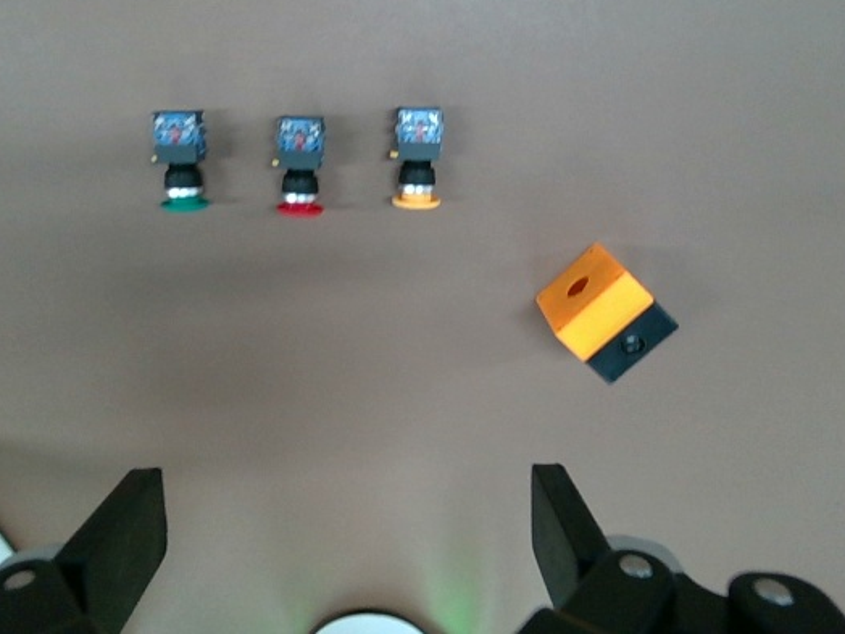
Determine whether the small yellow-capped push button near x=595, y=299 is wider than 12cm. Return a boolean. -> false
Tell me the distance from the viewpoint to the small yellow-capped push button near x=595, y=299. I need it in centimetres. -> around 47.1cm
